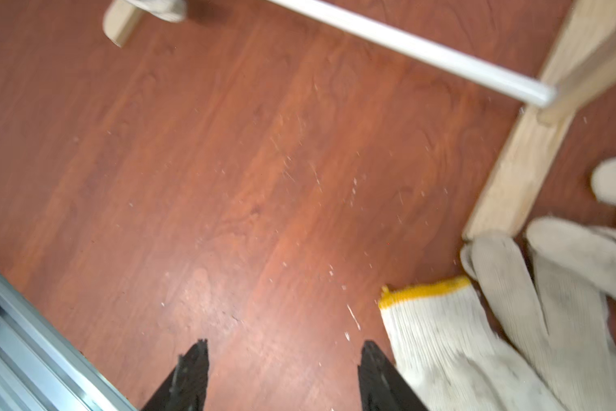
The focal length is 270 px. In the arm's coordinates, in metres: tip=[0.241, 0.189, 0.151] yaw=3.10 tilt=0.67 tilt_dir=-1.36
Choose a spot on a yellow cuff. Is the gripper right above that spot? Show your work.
Yellow cuff: pixel (424, 291)
Where the gripper would land: (318, 299)
Error right in the picture ~ 0.083 m
Error up in the picture ~ 0.009 m
Picture right, in the arm's axes = (cos(yaw), sin(yaw)) = (cos(3.10), sin(3.10)) = (-0.999, 0.042)
Picture up, in the arm's axes = (-sin(yaw), cos(yaw)) = (-0.042, -0.999)
Move = error right * picture right + error up * picture up = 0.083 * (-0.999, 0.042) + 0.009 * (-0.042, -0.999) = (-0.083, -0.006) m
New position = tip + move = (0.241, 0.189) + (-0.083, -0.006) = (0.158, 0.183) m
Distance to move = sqrt((-0.083)**2 + (-0.006)**2) = 0.083 m
Lined up (within 0.02 m)? 0.083 >= 0.02, so no
